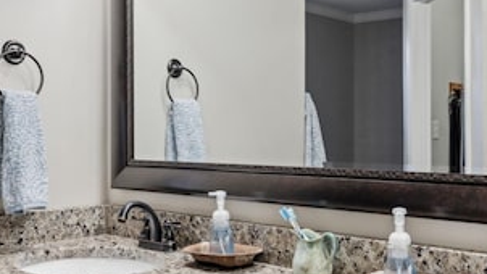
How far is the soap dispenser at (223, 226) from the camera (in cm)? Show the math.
Opposite edges: (219, 190), (223, 254)
Actual size ≈ 17.0 cm
Size in the image = sqrt((223 - 219)^2 + (254 - 190)^2) = 64 px
Focal length ≈ 590 px
Distance from the camera = focal length * actual size / size in the image = 590 * 17.0 / 64 = 156.7 cm
